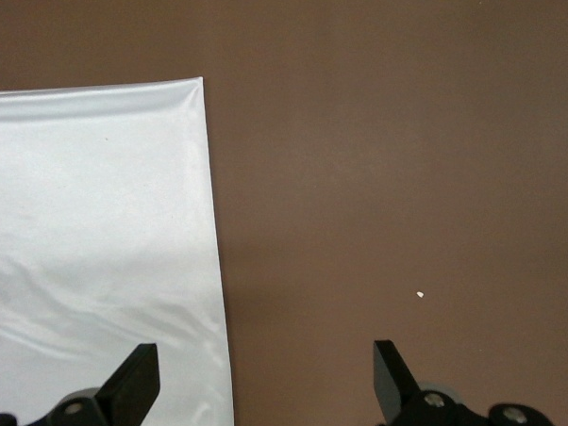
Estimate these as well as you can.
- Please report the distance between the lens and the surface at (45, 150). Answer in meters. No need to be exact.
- Roughly 0.54 m.
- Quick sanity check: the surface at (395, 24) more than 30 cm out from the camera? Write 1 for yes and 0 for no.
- 1
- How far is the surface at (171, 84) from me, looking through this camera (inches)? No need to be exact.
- Close to 21 in.
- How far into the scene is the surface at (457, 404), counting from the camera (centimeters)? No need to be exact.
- Looks like 10 cm.
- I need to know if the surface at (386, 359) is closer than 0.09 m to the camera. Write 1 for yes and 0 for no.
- 0
